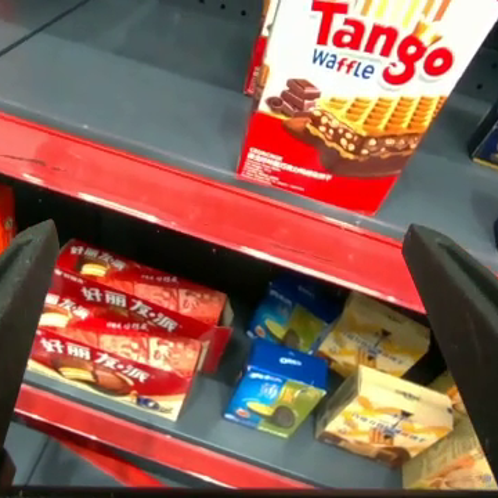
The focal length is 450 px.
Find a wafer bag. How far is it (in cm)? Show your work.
Location: (361, 83)
Opposite edges: (262, 60), (440, 109)
Size in pixels = √((440 - 262)² + (109 - 60)²) = 185 px
True size ≈ 10.3 cm
Distance = focal length × true size / size in pixels = 450 × 10.3 / 185 = 25.1 cm
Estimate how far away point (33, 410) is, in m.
0.620
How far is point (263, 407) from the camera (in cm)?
60.8
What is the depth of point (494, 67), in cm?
48.5
